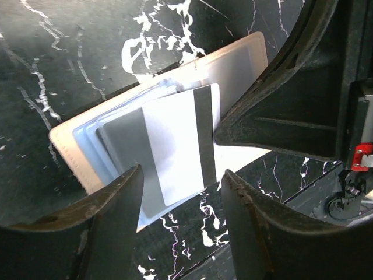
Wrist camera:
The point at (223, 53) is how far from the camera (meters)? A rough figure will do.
0.18 m.

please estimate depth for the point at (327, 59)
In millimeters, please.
119 mm.

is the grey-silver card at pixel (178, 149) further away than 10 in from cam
No.

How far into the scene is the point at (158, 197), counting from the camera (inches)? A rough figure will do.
7 in.

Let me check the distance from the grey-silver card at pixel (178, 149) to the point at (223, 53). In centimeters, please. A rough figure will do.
7 cm.

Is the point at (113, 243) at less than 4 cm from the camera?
No.

